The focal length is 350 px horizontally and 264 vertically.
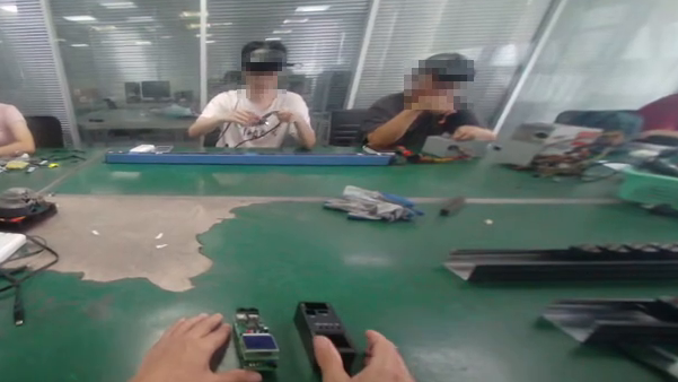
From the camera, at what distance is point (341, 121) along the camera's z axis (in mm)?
2574

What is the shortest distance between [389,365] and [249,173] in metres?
1.38

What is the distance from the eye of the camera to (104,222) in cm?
70.7

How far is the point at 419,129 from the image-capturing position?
6.980 ft

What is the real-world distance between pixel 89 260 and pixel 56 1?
8241 millimetres

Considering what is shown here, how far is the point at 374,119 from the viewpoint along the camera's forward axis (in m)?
2.09

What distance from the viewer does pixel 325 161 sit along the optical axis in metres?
1.58

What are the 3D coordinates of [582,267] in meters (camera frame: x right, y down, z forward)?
(0.366, 0.173, 0.762)

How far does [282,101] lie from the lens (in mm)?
1855

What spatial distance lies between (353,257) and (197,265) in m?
0.30

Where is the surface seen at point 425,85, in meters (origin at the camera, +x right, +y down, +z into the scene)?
(0.338, -0.615, 1.987)

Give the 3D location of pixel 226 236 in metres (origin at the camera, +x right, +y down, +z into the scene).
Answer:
(-0.227, 0.124, 0.739)

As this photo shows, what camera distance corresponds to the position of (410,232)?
96.7 centimetres

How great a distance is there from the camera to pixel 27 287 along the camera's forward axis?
41.1cm

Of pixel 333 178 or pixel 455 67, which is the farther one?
pixel 455 67

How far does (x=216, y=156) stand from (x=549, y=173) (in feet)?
3.83

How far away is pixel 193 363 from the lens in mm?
318

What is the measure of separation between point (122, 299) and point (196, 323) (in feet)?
0.46

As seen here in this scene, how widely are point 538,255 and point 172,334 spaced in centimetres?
64.8
